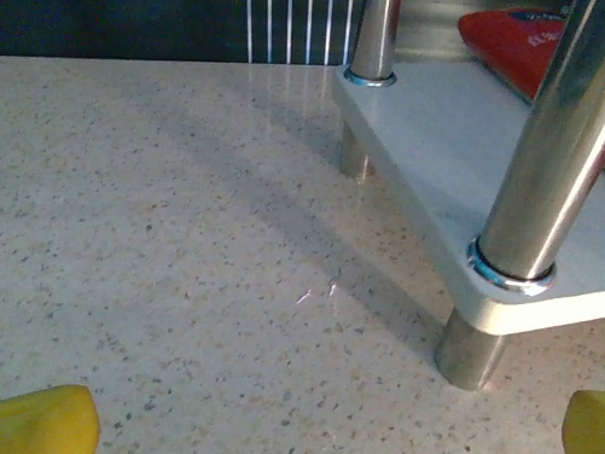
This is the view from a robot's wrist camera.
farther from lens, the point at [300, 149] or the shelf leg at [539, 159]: the point at [300, 149]
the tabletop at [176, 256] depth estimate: 24.7 cm
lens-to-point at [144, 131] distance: 34.5 cm
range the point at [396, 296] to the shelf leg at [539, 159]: 11.8 cm
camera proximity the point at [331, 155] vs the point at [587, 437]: the point at [587, 437]
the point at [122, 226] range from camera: 26.4 cm
